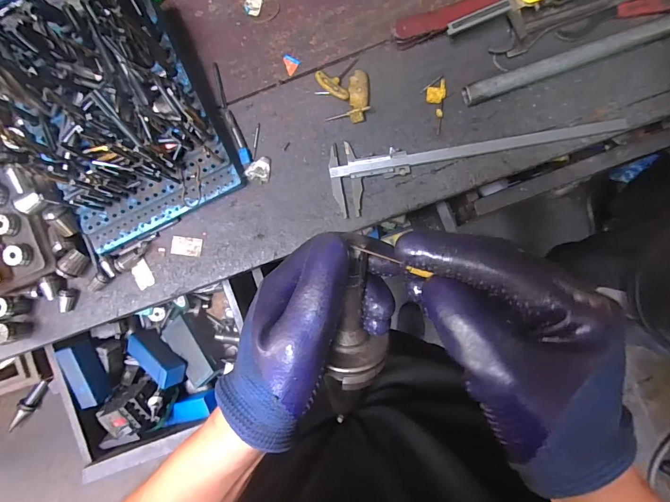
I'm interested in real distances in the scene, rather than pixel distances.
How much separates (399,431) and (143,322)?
0.54 metres

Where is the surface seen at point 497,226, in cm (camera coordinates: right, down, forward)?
(56.3, -8.4, 126.5)

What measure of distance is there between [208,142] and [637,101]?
1.905 feet

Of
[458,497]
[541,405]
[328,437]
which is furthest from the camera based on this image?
[328,437]

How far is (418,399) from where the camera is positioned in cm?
31.3

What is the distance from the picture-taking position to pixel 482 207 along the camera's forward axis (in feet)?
1.80

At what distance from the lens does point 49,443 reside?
132.1 centimetres

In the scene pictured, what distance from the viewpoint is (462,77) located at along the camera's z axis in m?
0.51

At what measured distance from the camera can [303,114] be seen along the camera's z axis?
525 millimetres

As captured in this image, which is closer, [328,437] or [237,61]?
[328,437]

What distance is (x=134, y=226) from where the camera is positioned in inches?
20.31

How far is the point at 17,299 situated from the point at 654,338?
2.922 ft

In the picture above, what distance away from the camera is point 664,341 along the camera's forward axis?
50.2 centimetres

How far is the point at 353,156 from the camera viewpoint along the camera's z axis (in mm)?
518

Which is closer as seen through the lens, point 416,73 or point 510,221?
point 416,73

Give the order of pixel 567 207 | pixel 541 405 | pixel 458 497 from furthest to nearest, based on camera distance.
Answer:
pixel 567 207
pixel 458 497
pixel 541 405

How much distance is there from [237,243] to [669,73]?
0.63m

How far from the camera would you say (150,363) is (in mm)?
600

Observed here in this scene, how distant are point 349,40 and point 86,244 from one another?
472 mm

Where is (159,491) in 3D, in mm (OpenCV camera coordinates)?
(-110, 151, 229)

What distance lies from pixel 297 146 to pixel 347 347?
34.6 cm

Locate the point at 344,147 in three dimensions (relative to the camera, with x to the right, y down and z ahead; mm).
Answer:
(14, -148, 522)

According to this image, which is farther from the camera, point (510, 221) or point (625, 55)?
point (510, 221)
